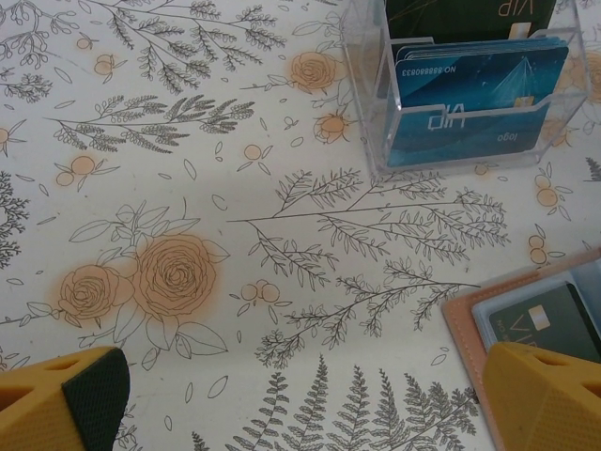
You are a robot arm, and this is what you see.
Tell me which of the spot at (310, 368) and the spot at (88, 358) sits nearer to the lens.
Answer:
The spot at (88, 358)
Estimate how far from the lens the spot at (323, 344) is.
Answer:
About 18.3 cm
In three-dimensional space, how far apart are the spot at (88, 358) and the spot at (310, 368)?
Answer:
About 11.7 cm
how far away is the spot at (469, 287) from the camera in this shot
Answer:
About 19.8 cm
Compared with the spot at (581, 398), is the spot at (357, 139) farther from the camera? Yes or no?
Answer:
Yes
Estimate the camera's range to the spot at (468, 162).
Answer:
About 20.6 cm
